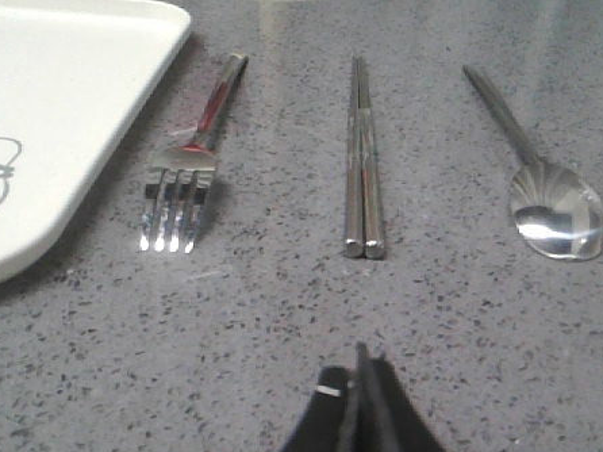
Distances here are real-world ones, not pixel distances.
Please determine how far apart point (372, 65) and point (319, 401) are.
30.7 cm
Let me check the distance from point (576, 230) to point (513, 249).
2.9 cm
Estimate how far from the lens point (513, 249) is.
23.8 cm
